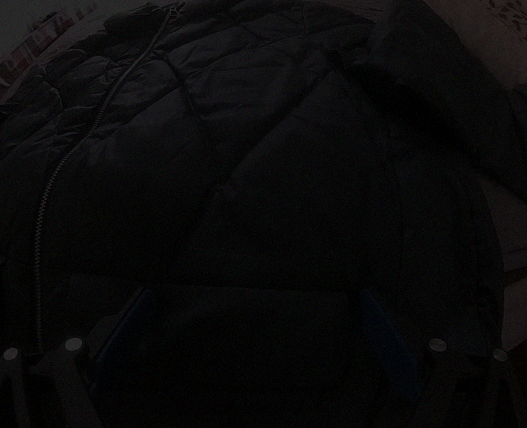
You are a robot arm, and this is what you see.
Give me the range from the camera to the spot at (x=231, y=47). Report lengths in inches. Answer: 7.6 inches
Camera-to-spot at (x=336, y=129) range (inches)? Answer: 5.4 inches
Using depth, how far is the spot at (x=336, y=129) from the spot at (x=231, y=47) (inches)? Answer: 5.4 inches
